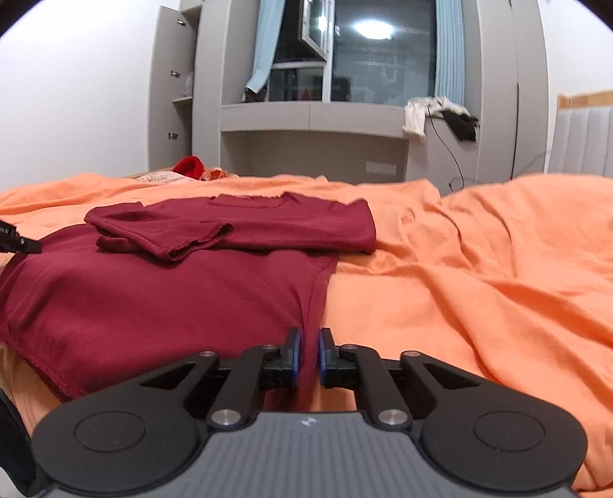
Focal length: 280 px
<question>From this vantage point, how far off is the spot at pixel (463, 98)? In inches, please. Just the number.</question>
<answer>71.6</answer>
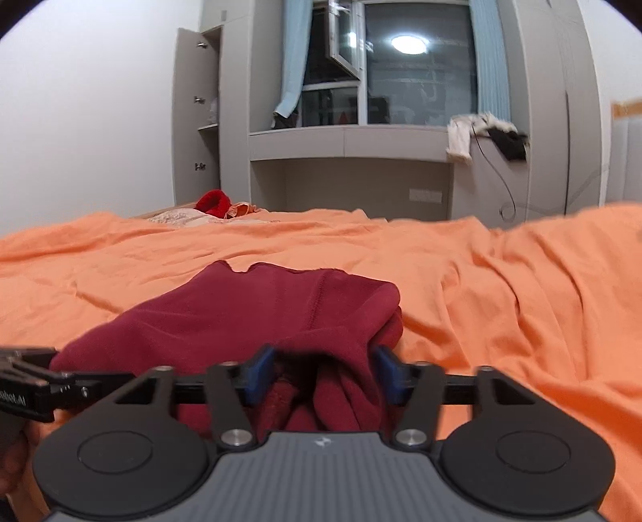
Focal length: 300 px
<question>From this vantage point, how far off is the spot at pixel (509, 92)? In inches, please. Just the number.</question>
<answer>62.5</answer>
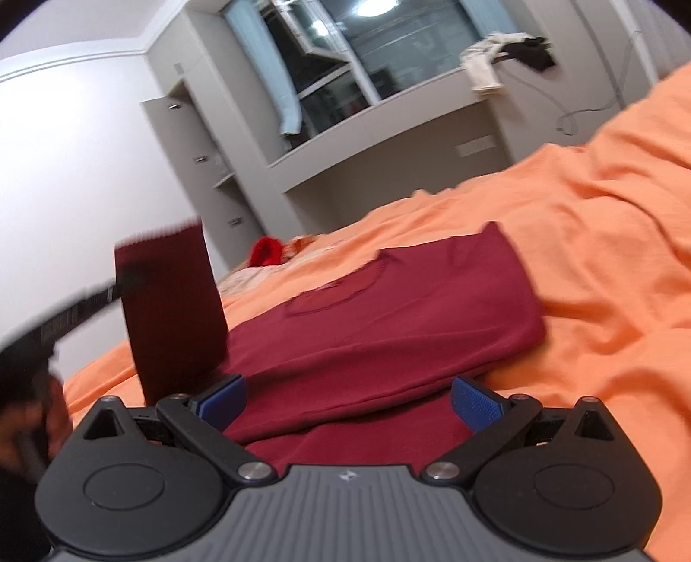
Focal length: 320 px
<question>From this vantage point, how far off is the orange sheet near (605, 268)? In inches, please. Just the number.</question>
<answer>8.2</answer>
